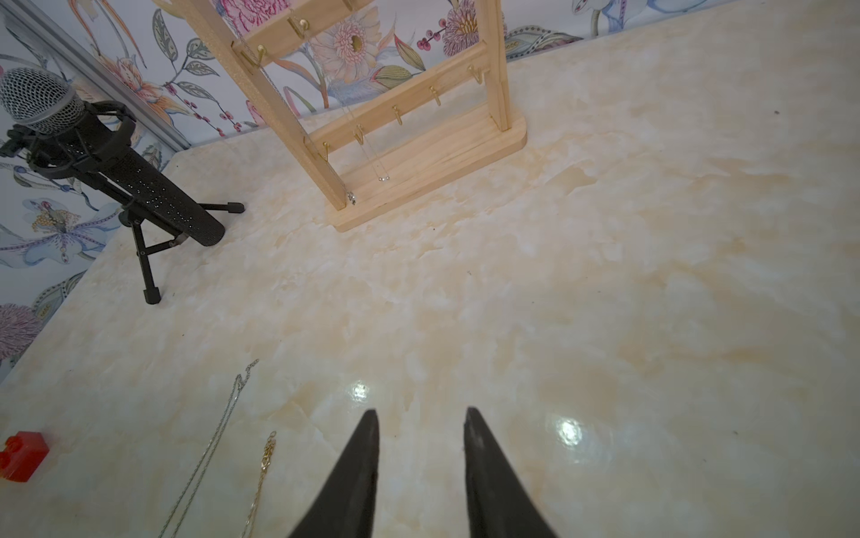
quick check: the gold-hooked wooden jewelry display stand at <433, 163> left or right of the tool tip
I'd say right.
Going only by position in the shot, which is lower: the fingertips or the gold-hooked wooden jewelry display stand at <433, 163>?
The fingertips are lower in the shot.
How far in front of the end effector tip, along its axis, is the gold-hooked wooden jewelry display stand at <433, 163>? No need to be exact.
0.29 metres along the approach axis.
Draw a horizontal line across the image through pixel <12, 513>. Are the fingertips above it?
Yes.
